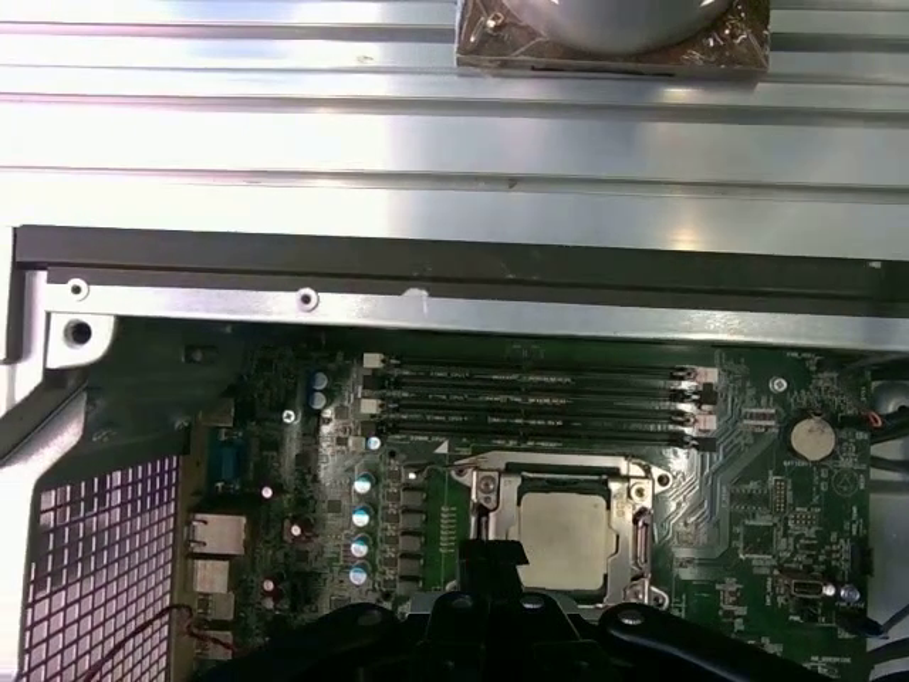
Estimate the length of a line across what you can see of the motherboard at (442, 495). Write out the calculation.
Actual size: about 31.1 cm
Edge pixels: (199, 484), (867, 516)
Size in pixels = sqrt((867 - 199)^2 + (516 - 484)^2) = 669 px
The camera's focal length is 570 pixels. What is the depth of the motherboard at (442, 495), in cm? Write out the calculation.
Depth = focal length * actual size / size in pixels = 570 * 31.1 / 669 = 26.5 cm
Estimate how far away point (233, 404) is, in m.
0.265
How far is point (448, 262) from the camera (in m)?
0.118
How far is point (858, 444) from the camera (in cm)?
26.2
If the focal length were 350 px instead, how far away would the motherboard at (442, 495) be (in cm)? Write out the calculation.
Depth = focal length * actual size / size in pixels = 350 * 31.1 / 669 = 16.3 cm
